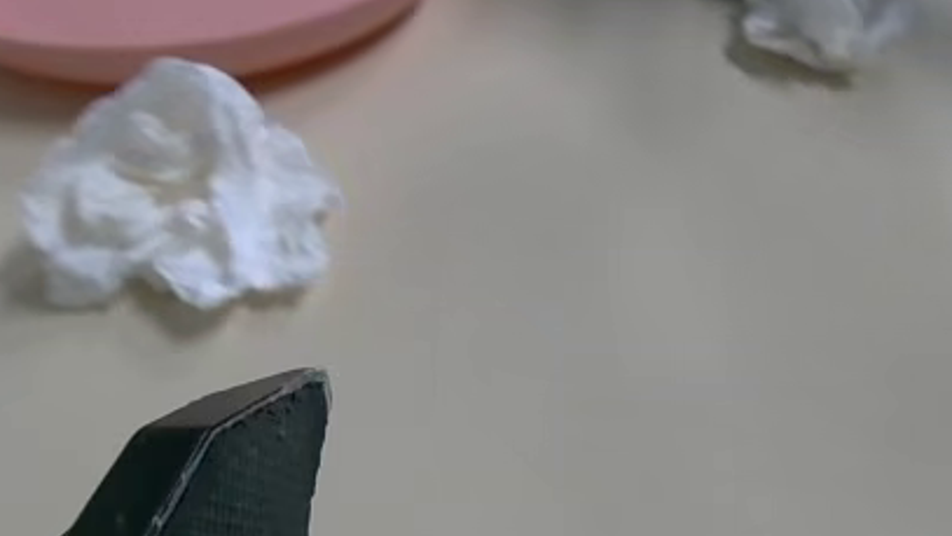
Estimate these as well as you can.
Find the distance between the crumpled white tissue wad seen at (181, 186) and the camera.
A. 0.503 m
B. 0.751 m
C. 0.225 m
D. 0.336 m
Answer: C. 0.225 m
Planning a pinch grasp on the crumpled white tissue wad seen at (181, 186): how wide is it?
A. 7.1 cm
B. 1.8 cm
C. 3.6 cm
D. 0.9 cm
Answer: A. 7.1 cm
